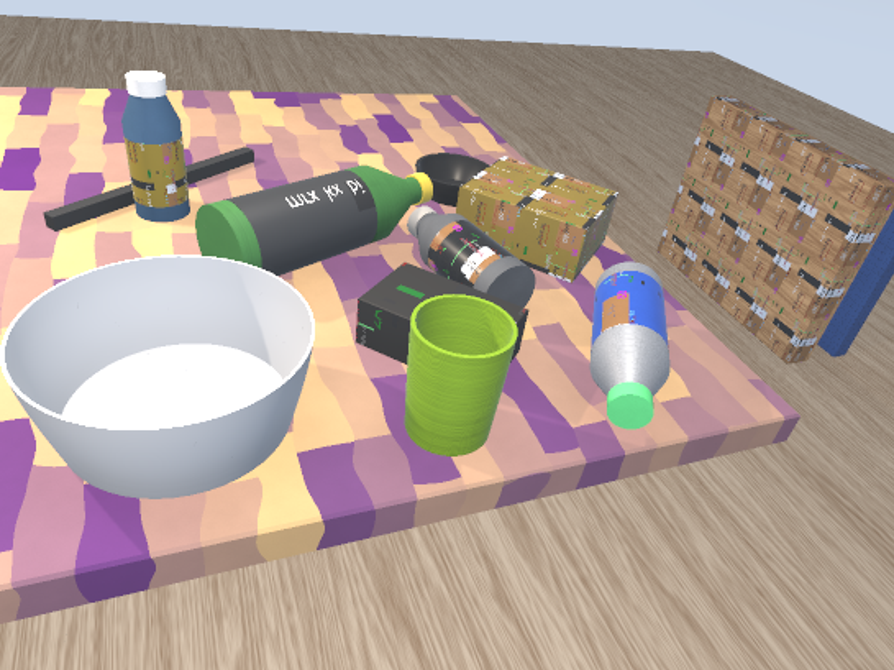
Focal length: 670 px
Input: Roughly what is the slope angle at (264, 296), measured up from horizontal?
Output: 80 deg
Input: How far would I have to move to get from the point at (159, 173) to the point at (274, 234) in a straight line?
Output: 149 mm
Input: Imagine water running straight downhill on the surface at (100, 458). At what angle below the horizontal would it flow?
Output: 78 deg
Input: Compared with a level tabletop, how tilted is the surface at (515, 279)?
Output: 90 deg
